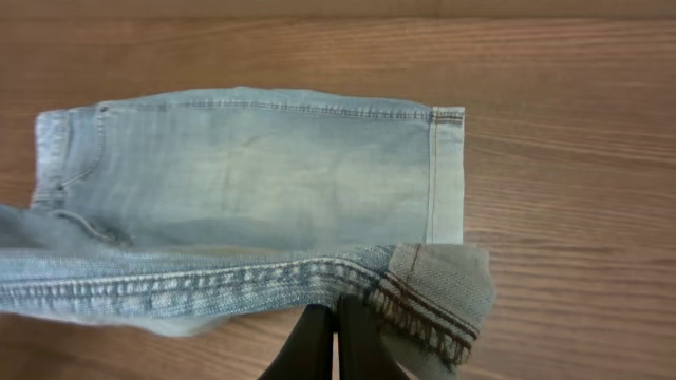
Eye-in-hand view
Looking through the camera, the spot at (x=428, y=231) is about 0.338 meters away.
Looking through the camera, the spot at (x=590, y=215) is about 0.315 meters away.
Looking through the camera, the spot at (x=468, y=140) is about 0.360 meters away.
